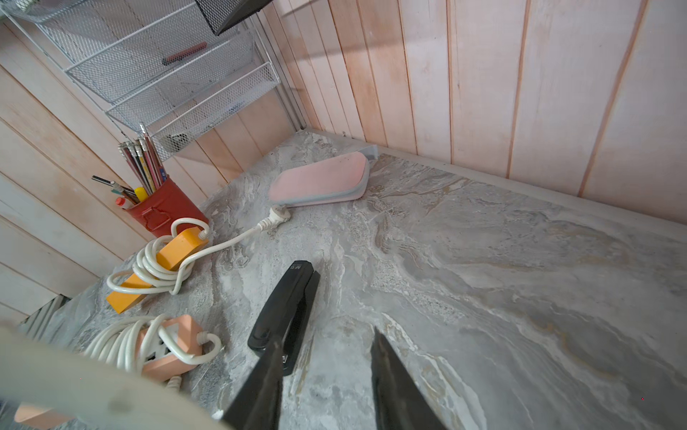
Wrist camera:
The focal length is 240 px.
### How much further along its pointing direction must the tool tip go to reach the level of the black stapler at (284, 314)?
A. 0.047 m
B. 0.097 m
B

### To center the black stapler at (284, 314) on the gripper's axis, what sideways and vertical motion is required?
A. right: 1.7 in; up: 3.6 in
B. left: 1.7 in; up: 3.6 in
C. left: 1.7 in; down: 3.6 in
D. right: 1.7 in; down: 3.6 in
C

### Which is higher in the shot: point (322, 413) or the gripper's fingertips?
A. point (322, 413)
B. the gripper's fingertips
B

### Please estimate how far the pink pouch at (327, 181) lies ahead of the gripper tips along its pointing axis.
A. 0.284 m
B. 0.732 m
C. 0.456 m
A

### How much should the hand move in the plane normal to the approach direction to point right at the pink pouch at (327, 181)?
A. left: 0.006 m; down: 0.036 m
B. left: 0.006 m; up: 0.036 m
A

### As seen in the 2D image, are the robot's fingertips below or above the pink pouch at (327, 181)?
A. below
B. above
A

